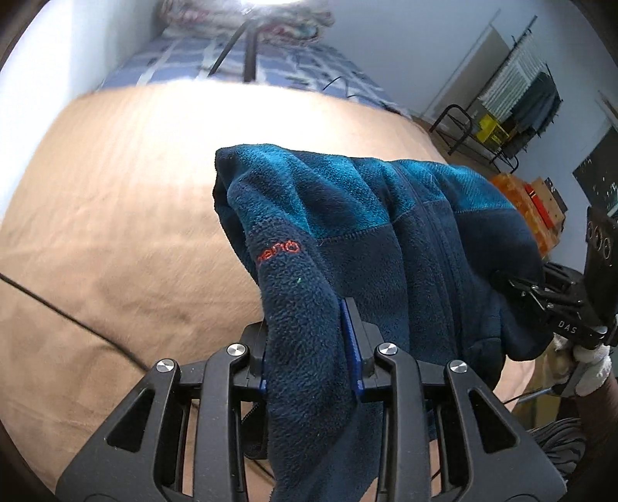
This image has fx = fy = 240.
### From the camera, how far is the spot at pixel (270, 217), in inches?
4.2 inches.

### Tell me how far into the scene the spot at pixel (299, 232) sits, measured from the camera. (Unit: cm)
11.1 centimeters.

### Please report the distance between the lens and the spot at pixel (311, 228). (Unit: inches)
5.0 inches.

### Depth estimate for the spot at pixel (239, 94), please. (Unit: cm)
39.2 centimeters.

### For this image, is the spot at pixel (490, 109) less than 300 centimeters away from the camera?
Yes.

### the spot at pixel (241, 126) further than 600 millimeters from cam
No.

